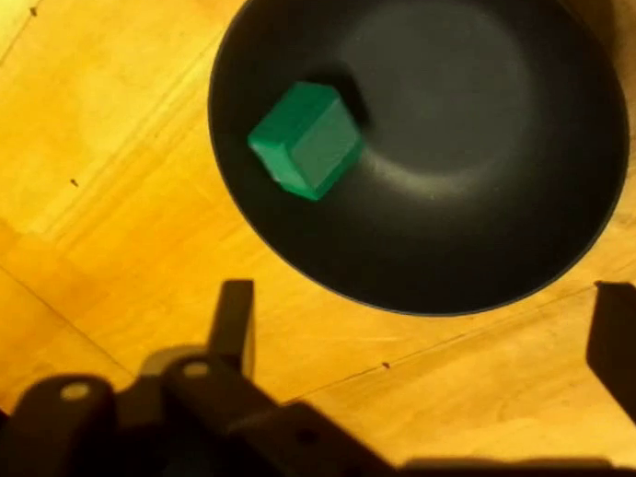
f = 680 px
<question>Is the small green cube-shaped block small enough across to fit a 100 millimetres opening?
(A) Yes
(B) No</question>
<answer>(A) Yes</answer>
